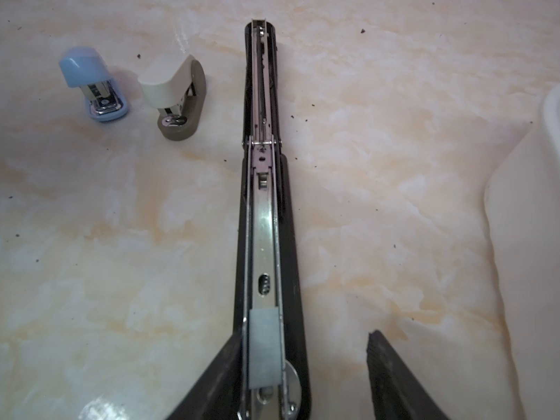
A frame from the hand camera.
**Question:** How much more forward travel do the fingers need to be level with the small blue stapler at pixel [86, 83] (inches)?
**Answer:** 5.0 in

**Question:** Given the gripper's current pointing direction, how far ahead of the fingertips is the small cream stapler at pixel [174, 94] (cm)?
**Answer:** 11.6 cm

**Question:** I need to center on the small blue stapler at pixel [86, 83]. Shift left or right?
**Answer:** Left

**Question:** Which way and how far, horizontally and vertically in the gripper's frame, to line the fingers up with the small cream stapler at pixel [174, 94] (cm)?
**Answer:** Left: 8.7 cm, then up: 8.1 cm

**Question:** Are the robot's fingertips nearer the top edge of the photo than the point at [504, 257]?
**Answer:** No

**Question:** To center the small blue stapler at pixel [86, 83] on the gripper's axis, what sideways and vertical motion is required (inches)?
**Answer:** Left: 6.0 in, then up: 3.5 in

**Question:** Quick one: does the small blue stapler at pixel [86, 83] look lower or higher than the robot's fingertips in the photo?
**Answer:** Higher

